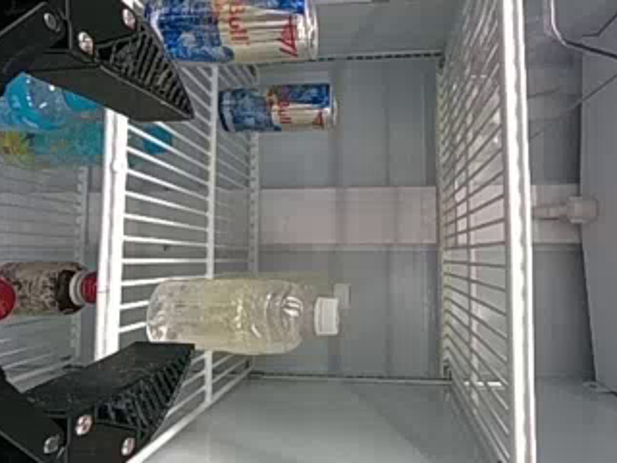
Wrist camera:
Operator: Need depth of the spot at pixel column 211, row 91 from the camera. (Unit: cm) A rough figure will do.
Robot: 47 centimetres
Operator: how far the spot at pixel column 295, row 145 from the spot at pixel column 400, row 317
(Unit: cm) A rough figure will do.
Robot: 31 centimetres
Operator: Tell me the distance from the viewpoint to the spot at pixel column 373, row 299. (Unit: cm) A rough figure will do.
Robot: 62 centimetres
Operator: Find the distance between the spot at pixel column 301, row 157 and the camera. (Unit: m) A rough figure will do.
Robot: 0.65 metres
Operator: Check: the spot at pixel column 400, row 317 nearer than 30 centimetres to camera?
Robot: no
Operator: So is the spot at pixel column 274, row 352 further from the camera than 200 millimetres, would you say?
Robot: yes
